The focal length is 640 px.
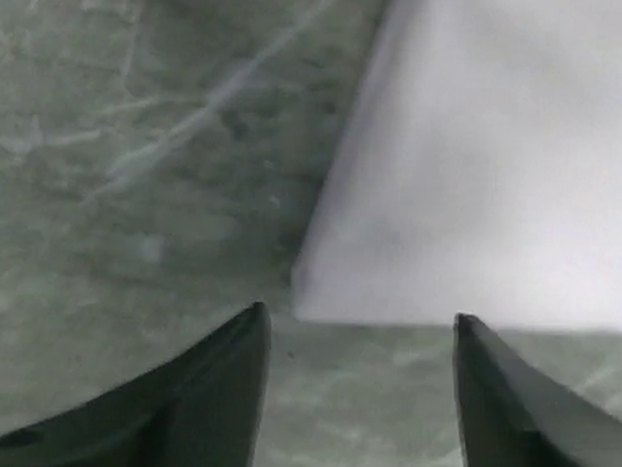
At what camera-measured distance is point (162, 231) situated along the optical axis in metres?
0.17

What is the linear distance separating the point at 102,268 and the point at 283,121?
61mm

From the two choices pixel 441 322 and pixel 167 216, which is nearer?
pixel 167 216

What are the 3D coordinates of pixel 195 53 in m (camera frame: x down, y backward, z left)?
(-0.040, -0.148, 0.026)

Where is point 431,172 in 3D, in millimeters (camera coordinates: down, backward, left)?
(-17, -181, -35)

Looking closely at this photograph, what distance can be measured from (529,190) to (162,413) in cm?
13.9

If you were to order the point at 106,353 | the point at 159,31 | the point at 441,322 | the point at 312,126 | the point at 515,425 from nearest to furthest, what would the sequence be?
1. the point at 515,425
2. the point at 159,31
3. the point at 312,126
4. the point at 106,353
5. the point at 441,322

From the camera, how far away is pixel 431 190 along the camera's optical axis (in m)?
0.18

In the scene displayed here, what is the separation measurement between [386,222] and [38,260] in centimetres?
9.3

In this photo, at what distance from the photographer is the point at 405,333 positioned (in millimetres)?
216

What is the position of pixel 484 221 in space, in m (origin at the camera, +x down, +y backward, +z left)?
(-0.004, -0.193, -0.054)

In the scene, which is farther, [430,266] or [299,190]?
[430,266]

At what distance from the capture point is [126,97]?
150 millimetres

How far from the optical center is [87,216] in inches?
6.45

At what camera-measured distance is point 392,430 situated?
0.799 feet

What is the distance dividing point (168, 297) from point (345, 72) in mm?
79

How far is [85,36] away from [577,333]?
19.8 centimetres

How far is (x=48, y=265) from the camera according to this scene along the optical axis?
0.554 ft

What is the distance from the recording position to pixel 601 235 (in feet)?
0.66

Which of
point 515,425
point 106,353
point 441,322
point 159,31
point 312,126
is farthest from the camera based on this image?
point 441,322

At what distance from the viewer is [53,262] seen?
16.8 centimetres

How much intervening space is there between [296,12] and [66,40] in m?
0.05

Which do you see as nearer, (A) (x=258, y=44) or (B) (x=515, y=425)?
(B) (x=515, y=425)
